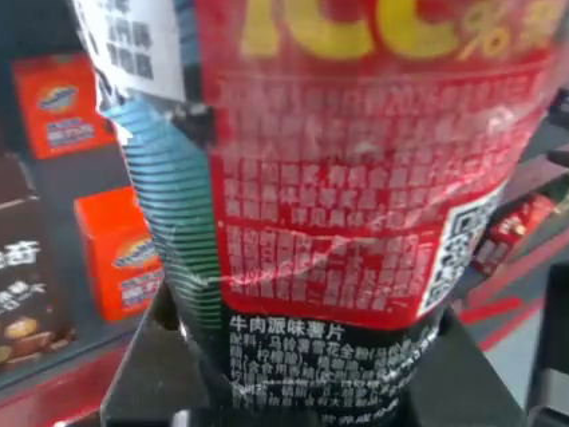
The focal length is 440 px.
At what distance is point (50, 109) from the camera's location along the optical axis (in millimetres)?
402

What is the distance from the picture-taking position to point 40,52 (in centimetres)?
39.5

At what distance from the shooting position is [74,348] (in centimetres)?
28.9

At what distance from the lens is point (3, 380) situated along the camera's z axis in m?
0.264

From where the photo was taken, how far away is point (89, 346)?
0.984ft

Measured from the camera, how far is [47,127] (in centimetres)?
40.9

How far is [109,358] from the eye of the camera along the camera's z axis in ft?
1.012
